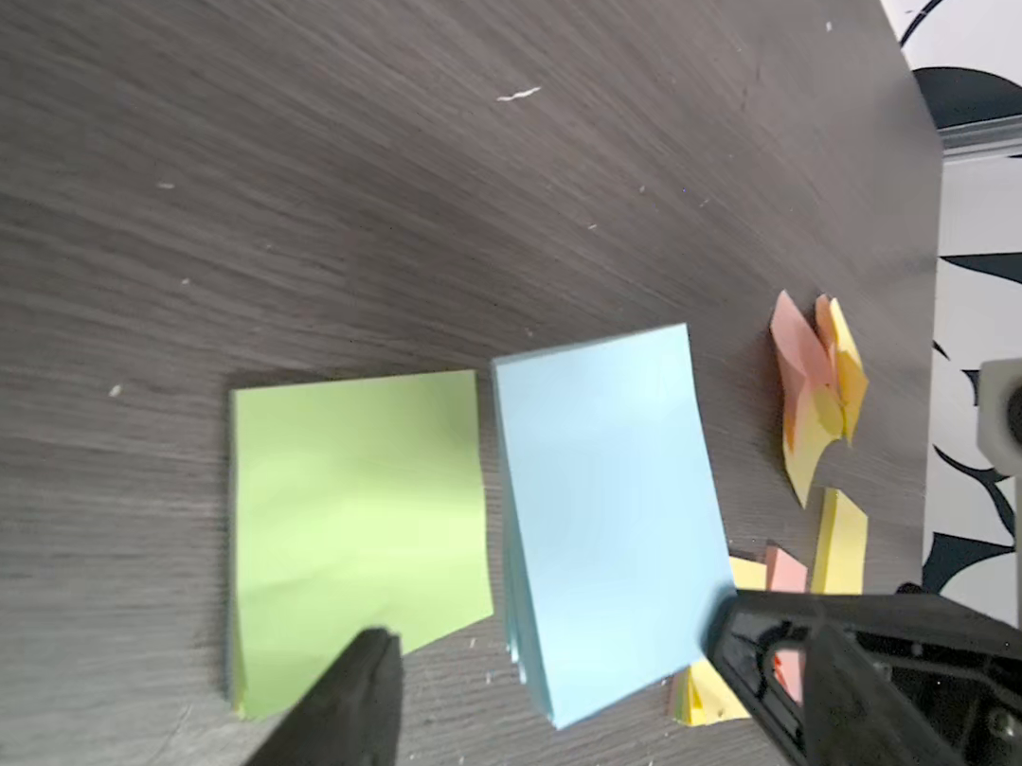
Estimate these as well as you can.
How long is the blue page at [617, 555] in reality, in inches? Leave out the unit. 3.0
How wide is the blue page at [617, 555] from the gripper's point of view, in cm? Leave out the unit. 5.3
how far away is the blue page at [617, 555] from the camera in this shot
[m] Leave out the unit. 0.147
